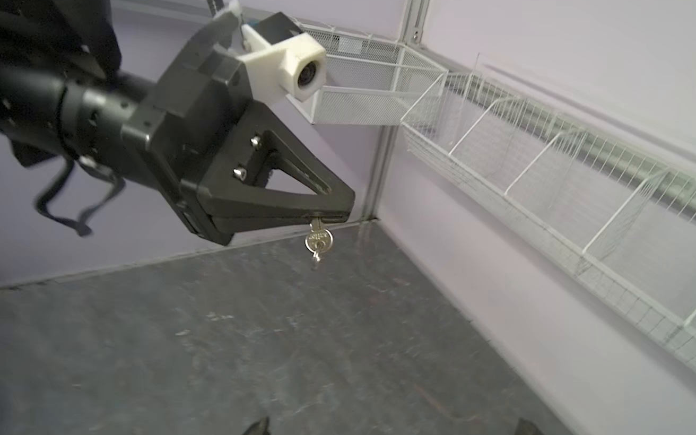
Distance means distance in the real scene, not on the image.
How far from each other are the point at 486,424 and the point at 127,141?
56.5 cm

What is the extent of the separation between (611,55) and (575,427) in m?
0.537

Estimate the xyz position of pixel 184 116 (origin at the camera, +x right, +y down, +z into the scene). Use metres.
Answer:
(-0.078, -0.045, 0.189)

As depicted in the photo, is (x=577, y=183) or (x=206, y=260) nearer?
(x=577, y=183)

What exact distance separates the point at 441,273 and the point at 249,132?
2.108 ft

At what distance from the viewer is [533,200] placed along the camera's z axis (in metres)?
0.573

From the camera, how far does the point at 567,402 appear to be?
55.4cm

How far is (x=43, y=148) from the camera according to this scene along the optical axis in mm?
227

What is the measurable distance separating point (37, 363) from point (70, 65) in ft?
1.502

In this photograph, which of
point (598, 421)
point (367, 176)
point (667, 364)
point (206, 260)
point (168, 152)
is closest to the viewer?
point (168, 152)

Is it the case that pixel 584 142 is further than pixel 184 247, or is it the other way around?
pixel 184 247

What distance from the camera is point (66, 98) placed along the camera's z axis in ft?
0.706

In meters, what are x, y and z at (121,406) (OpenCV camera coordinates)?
(-0.279, 0.222, 0.474)

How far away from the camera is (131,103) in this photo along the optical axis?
0.213 meters

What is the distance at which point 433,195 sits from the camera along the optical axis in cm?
79.0

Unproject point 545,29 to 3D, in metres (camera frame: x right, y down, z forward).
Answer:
(0.308, -0.271, 0.534)

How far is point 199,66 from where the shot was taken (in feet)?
0.671

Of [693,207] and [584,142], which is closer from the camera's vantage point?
[693,207]

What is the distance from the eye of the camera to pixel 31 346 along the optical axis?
1.719 ft

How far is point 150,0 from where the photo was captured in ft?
1.726

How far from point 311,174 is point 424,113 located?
463mm

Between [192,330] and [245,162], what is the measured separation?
0.453 meters

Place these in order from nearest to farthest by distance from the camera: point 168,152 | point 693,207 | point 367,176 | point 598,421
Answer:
point 168,152
point 693,207
point 598,421
point 367,176
